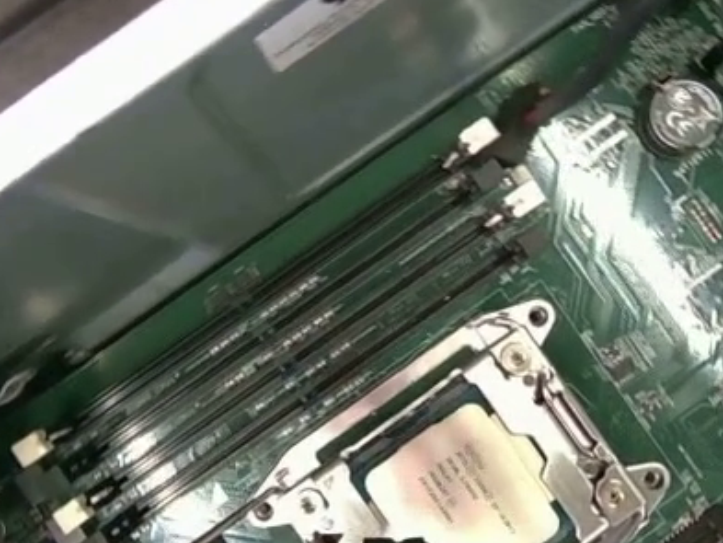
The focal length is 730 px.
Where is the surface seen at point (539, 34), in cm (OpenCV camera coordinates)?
(5.0, -6.7, 20.3)

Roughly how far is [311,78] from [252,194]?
0.168ft

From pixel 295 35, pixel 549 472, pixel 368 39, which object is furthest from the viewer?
pixel 549 472

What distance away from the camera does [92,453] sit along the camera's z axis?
0.20 m

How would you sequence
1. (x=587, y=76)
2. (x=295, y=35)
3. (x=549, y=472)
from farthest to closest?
(x=549, y=472), (x=587, y=76), (x=295, y=35)

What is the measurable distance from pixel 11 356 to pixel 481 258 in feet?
0.41

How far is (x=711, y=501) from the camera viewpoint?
20.1cm

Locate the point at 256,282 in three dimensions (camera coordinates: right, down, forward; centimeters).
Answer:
(-2.9, 0.3, 20.6)

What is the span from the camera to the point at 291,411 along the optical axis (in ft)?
0.66

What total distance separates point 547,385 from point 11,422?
15.0 centimetres

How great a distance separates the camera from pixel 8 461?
20.6cm

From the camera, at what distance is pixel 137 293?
196 millimetres

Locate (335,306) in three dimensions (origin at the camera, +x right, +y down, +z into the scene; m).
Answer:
(-0.007, 0.010, 0.204)

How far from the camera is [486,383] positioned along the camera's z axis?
0.645ft

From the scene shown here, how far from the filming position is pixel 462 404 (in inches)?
7.79

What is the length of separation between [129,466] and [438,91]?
133mm

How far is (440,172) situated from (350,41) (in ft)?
0.29

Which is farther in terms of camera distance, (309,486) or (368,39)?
(309,486)

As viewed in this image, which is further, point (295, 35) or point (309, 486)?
point (309, 486)

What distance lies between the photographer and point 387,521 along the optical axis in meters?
0.20

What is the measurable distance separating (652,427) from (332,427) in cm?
9.0

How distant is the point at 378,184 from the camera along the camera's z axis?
8.13 inches

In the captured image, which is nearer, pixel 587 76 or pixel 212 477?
pixel 587 76
